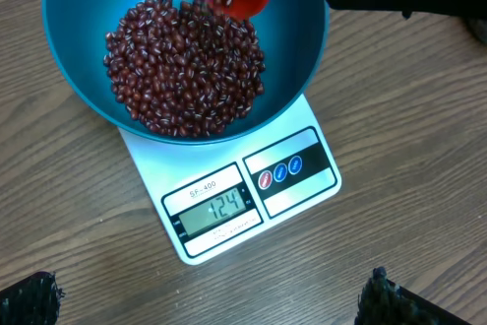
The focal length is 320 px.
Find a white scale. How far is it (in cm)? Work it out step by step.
Location: (227, 187)
Edge pixels: (153, 200), (317, 124)
Span in the image = √((317 - 153)² + (200 - 124)²) = 181 px
True span ≈ 15.1 cm
Distance from the camera = focal length · true span / span in the image = 320 · 15.1 / 181 = 26.7 cm
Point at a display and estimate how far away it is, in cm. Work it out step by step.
Location: (218, 208)
Edge pixels: (183, 225), (241, 198)
Span in the image = √((241 - 183)² + (225 - 198)²) = 64 px
True span ≈ 5.2 cm
Distance from the camera = focal length · true span / span in the image = 320 · 5.2 / 64 = 26.0 cm
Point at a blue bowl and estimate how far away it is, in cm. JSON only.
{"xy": [290, 23], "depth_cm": 22.9}
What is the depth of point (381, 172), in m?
0.294
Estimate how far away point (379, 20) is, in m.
0.310
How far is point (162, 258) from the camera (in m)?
0.269
